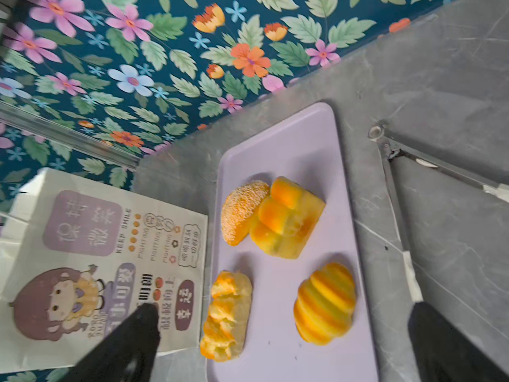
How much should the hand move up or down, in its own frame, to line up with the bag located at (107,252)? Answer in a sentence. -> Move 7.4 in down.
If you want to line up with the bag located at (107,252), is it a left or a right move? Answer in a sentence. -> The answer is left.
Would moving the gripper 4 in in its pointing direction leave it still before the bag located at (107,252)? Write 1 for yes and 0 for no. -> 1
